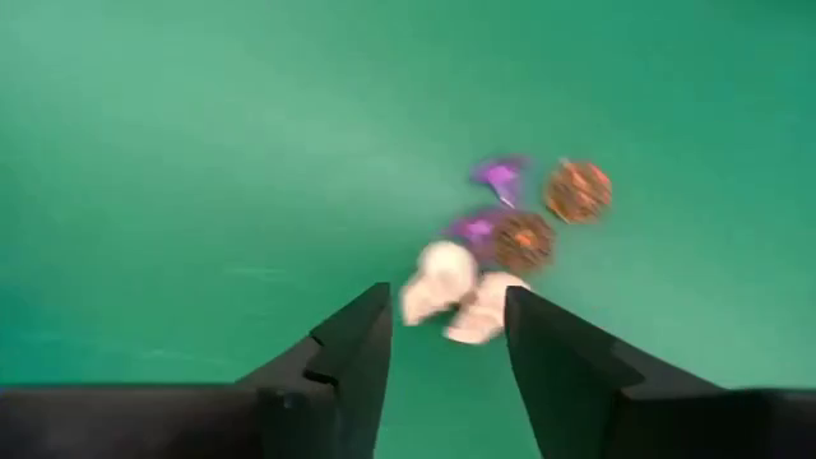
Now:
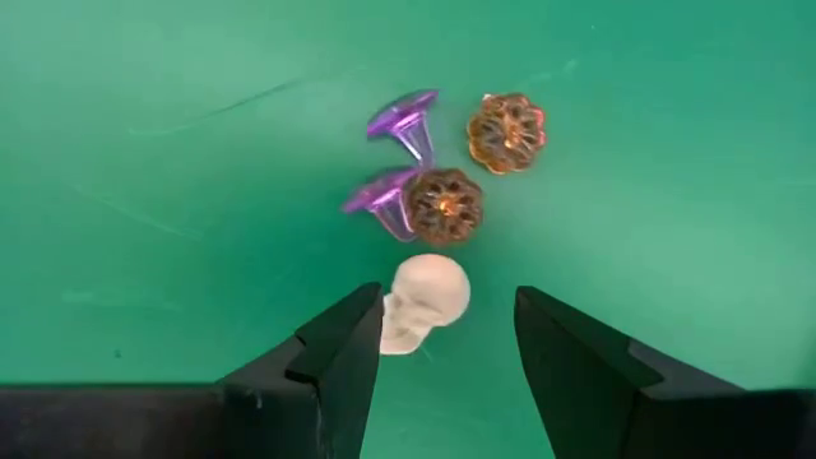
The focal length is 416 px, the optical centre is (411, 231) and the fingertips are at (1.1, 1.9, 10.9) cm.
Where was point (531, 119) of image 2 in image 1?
[597, 181]
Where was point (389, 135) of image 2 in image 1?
[485, 182]
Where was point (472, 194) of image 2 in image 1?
[545, 233]
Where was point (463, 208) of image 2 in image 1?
[536, 243]
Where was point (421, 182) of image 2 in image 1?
[505, 218]
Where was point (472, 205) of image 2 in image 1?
[544, 242]
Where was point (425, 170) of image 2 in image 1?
[510, 211]
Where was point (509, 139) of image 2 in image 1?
[579, 194]
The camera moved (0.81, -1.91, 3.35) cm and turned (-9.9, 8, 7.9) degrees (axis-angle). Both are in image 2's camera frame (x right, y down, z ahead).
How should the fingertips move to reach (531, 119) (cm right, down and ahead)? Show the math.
Same point in image 1: (597, 181)
Lens distortion: small
With the camera's turn undone = (597, 181) rotated by (9.9, -8, -7.9) degrees = (524, 89)
Parallax in y = 89 - 119 = -30 px
Pixels from centre = 89 - 231 = -142 px
Depth = (focal length * move down - pixels from centre * move ahead) / parallax = (416 * (-1.91) - (-142) * 3.35) / (-30) = (-794.56 - (-475.7)) / (-30) = -318.86 / (-30) = 10.6 cm
Right of the camera = (x - centre x) * depth / focal length = (531 - 411) * 10.6 / 416 = 3.1 cm
Down from the camera = (y - centre y) * depth / focal length = (119 - 231) * 10.6 / 416 = -2.9 cm
Offset = (right, down, depth) - fingertips = (3.1, -2.9, 10.6) - (1.1, 1.9, 10.9) = (2.0, -4.8, -0.3) cm
If I closed now, would that point be between the fingertips? no
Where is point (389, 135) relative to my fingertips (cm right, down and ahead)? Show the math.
Same point in image 1: (485, 182)
Lens distortion: small
With the camera's turn undone = (485, 182) rotated by (9.9, -8, -7.9) degrees = (415, 102)
Parallax in y = 102 - 135 = -33 px
Pixels from centre = 102 - 231 = -129 px
Depth = (focal length * move down - pixels from centre * move ahead) / parallax = (416 * (-1.91) - (-129) * 3.35) / (-33) = (-794.56 - (-432.15)) / (-33) = -362.41 / (-33) = 11.0 cm
Right of the camera = (x - centre x) * depth / focal length = (389 - 411) * 11.0 / 416 = -0.6 cm
Down from the camera = (y - centre y) * depth / focal length = (135 - 231) * 11.0 / 416 = -2.5 cm
Offset = (right, down, depth) - fingertips = (-0.6, -2.5, 11.0) - (1.1, 1.9, 10.9) = (-1.7, -4.4, 0.1) cm
If I closed now, would that point be between the fingertips? no
